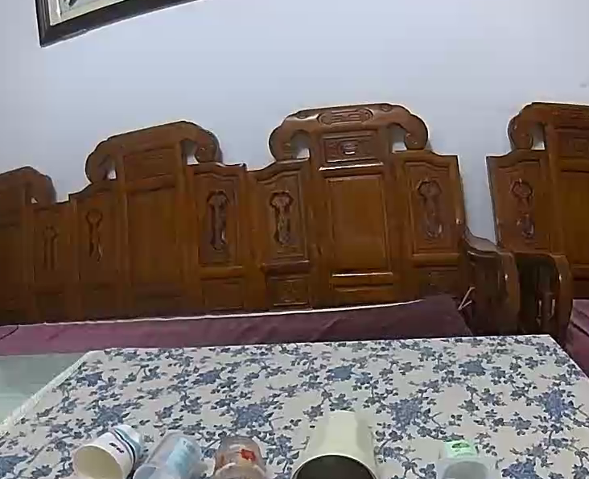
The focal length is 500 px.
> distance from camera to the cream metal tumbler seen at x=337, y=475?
approximately 44.2 cm
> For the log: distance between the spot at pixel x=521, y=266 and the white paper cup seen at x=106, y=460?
approximately 101.8 cm
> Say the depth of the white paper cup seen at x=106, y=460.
approximately 50.6 cm
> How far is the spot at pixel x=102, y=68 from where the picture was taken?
approximately 175.2 cm
